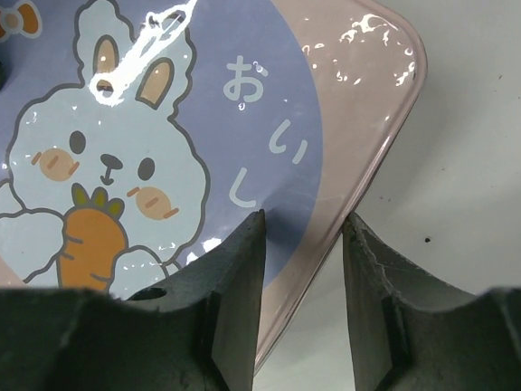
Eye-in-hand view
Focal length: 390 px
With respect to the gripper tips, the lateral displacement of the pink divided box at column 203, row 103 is 37 millimeters left.
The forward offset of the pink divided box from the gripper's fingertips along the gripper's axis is 31 millimeters.
